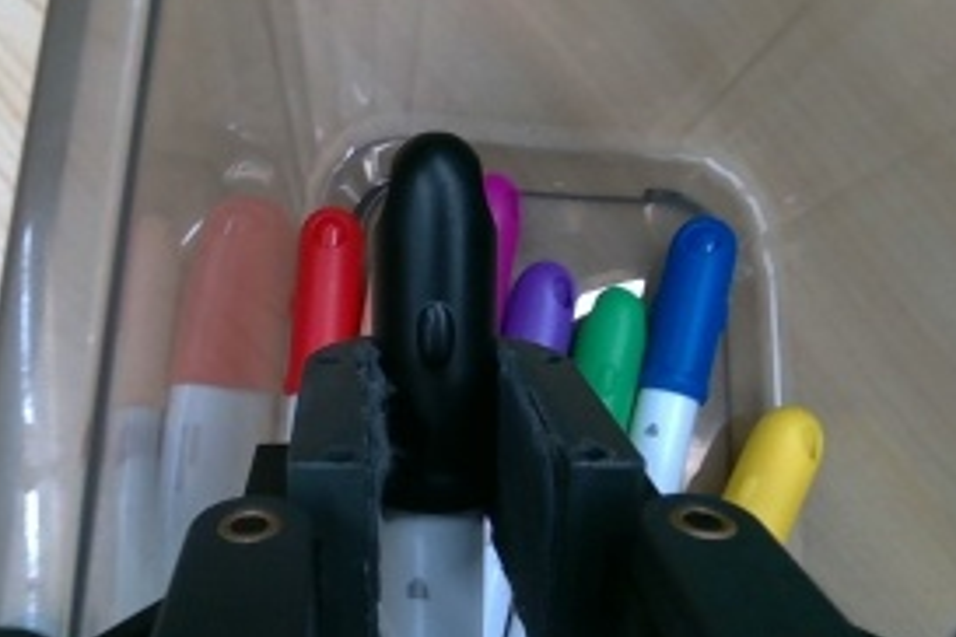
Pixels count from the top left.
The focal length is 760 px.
(1) I'm about to grab the black-capped marker. How wide is it?
Solution: ~1.6 cm
(2) Estimate the distance from the camera to the black-capped marker.
Solution: ~9.9 cm
(3) I need the length of the black-capped marker.
Solution: ~5.3 cm
